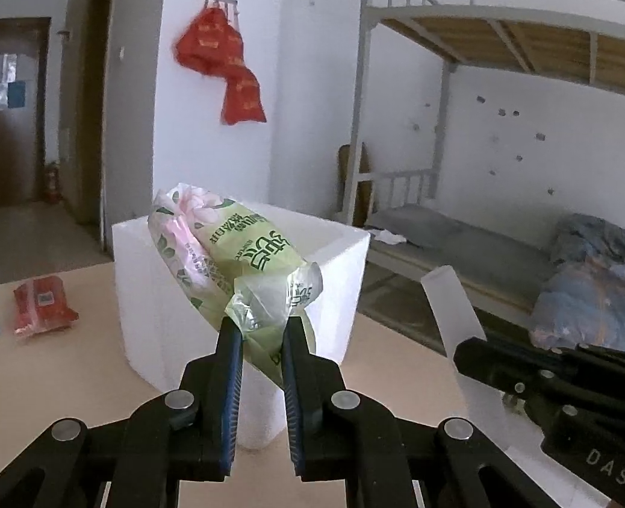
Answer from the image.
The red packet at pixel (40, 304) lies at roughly 0.351 meters from the camera.
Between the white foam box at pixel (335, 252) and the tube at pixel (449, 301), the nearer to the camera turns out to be the tube.
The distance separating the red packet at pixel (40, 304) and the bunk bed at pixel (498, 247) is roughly 1.956 meters.
